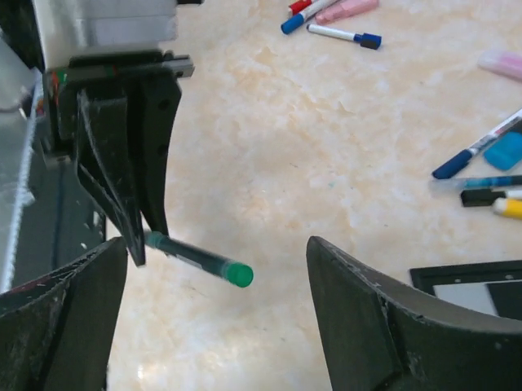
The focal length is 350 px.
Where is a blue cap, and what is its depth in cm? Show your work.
Position in the image: (512, 147)
Opposite edges: (499, 139), (518, 161)
Size in the image = sqrt((518 - 499)^2 + (161 - 139)^2) = 29 px
Actual size: about 2.6 cm
Depth = focal length * actual size / size in the image = 350 * 2.6 / 29 = 31.4 cm
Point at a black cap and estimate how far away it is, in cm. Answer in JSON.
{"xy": [481, 197], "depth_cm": 31.4}
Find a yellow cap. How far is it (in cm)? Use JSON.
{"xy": [512, 208], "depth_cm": 30.2}
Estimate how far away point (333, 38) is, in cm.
47.5
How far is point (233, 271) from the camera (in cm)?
14.2
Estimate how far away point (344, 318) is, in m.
0.10
